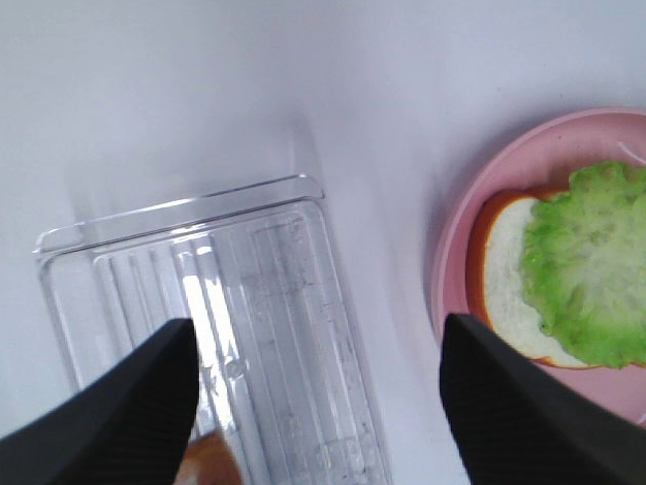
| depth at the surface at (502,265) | 282 mm. |
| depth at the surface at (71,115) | 269 mm. |
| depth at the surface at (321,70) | 284 mm. |
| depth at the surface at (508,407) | 88 mm. |
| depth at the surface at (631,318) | 291 mm. |
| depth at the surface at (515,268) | 283 mm. |
